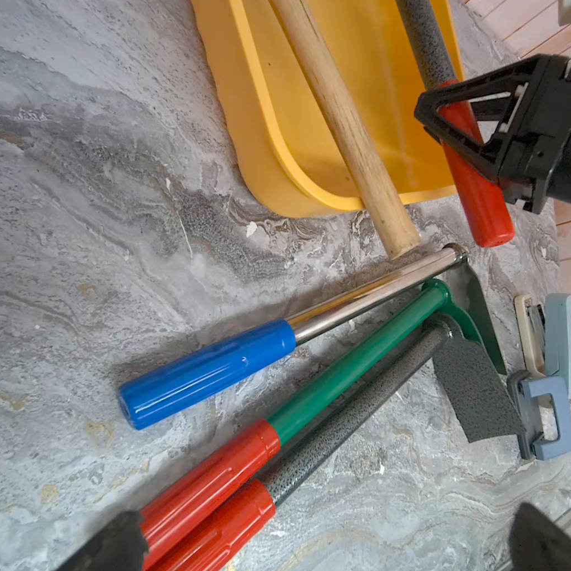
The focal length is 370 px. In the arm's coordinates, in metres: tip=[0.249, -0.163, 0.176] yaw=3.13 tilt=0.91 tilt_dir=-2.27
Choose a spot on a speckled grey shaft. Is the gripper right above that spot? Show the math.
Speckled grey shaft: pixel (292, 467)
Going straight down, the gripper lands at: (150, 444)
Offset right in the picture ≈ 0.085 m
Offset up in the picture ≈ -0.019 m
Picture right, in the arm's axes = (cos(yaw), sin(yaw)) = (cos(3.13), sin(3.13)) = (-1.000, 0.012)
Picture up, in the arm's axes = (-sin(yaw), cos(yaw)) = (-0.012, -1.000)
Move = offset right · picture right + offset up · picture up = 0.085 · (-1.000, 0.012) + (-0.019) · (-0.012, -1.000) = (-0.085, 0.020) m
New position = tip + move = (0.249, -0.163) + (-0.085, 0.020) = (0.164, -0.143) m
Length of the move = √((-0.085)² + 0.020²) = 0.087 m
Lined up (within 0.02 m)? 0.087 ≥ 0.02, so no
